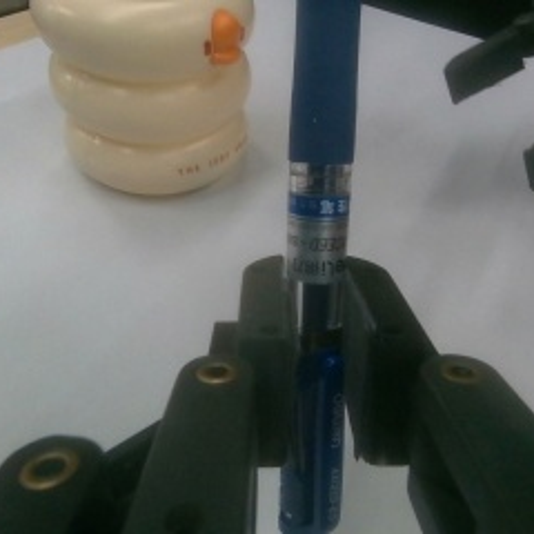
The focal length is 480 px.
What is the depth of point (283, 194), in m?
0.271
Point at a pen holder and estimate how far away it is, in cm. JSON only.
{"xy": [147, 63], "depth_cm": 20.3}
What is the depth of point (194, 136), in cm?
23.6
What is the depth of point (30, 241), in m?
0.231
